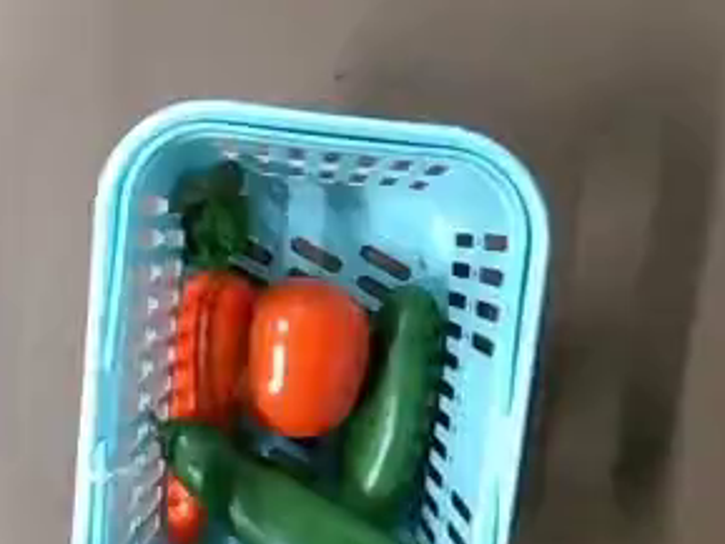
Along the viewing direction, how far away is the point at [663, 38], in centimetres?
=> Roughly 58.5 cm
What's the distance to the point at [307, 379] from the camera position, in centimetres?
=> Roughly 50.8 cm
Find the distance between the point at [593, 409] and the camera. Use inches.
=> Roughly 23.4 in
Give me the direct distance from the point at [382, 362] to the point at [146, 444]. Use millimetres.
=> Roughly 139 mm
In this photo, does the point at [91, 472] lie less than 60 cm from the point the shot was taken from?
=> Yes
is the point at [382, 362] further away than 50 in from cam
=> No
